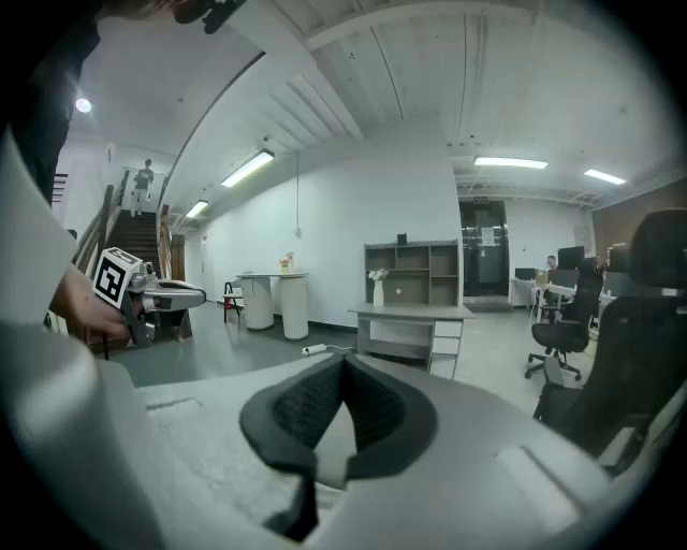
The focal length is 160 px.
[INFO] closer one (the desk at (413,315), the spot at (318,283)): The desk at (413,315).
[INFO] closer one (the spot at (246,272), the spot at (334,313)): The spot at (334,313).
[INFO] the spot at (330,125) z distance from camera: 174 centimeters.
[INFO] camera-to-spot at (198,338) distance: 158 centimeters.
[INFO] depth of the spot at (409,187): 158 centimeters.
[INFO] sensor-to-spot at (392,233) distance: 169 centimeters.
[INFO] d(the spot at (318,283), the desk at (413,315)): 131 centimeters.
